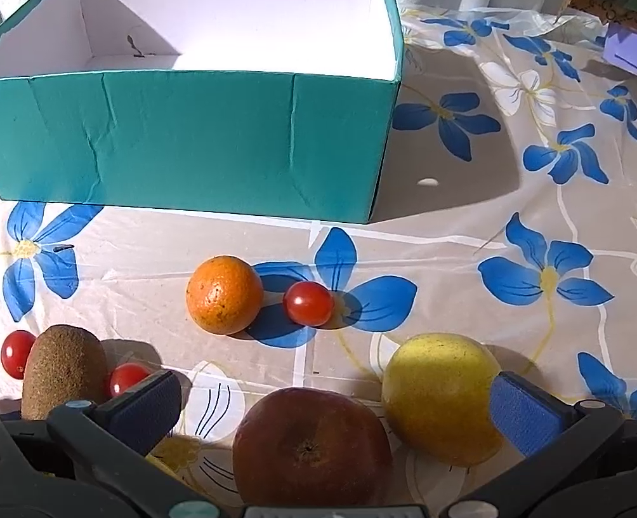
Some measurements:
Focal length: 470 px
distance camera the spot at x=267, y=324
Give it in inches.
10.4 inches
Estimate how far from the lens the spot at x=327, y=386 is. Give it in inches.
9.6 inches
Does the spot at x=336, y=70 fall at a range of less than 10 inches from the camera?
No
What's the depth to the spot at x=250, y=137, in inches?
10.0 inches
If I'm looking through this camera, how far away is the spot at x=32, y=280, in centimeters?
26.5 centimeters
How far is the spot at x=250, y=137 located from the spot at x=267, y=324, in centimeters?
10.4 centimeters
